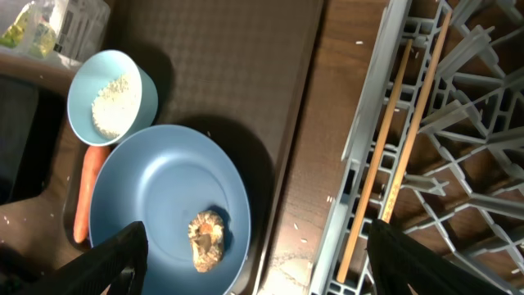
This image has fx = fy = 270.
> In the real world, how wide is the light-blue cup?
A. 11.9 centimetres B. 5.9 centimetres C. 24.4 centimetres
A. 11.9 centimetres
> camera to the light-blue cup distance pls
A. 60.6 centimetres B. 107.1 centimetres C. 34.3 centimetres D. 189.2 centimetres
C. 34.3 centimetres
